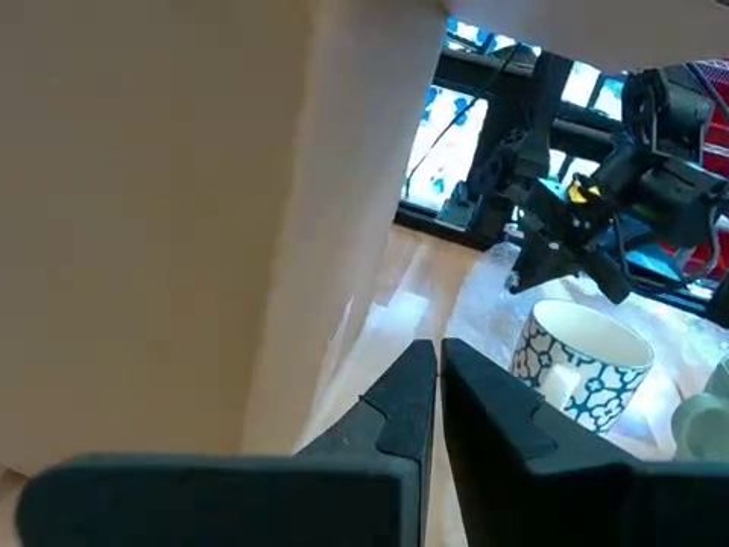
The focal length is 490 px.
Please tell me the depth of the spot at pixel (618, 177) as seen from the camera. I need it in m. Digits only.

0.466

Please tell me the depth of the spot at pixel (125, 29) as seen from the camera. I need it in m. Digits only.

0.149

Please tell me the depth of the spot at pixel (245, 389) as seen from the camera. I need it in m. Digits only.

0.187

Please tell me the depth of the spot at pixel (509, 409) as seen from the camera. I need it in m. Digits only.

0.069

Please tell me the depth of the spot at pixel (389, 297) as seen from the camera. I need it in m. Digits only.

0.481

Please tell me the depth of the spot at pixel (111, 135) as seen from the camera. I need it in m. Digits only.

0.163

